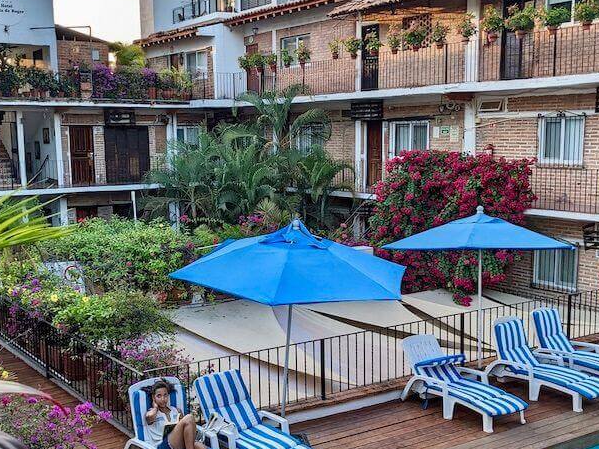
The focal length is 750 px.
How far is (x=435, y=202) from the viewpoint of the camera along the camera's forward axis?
64.6 feet

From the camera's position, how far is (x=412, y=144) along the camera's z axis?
22.9 meters

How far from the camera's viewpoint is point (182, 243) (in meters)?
16.5

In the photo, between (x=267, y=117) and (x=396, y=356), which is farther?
(x=267, y=117)

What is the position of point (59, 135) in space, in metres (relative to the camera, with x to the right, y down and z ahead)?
(-8.69, -3.22, 26.93)

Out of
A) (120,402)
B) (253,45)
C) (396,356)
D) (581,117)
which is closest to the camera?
(120,402)

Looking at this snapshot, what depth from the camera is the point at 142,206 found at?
83.5 feet

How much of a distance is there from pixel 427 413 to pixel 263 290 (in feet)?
11.6

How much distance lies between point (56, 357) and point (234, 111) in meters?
18.1

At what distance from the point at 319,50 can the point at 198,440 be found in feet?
63.5

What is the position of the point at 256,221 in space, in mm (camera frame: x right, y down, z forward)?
(-1183, -77, 20534)

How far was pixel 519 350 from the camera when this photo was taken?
1214 centimetres

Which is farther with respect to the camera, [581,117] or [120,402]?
[581,117]

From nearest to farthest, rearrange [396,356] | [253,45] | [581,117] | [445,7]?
[396,356] < [581,117] < [445,7] < [253,45]

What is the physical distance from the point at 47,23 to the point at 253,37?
816 centimetres

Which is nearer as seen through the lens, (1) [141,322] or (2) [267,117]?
(1) [141,322]

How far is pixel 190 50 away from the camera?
1225 inches

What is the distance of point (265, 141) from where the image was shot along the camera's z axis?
2551cm

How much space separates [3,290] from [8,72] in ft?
49.4

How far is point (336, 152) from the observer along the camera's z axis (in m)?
25.7

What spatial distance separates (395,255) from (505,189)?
3.41 meters

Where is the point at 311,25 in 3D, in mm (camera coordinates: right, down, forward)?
(393, -6847, 26294)

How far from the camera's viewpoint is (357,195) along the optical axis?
2366 centimetres
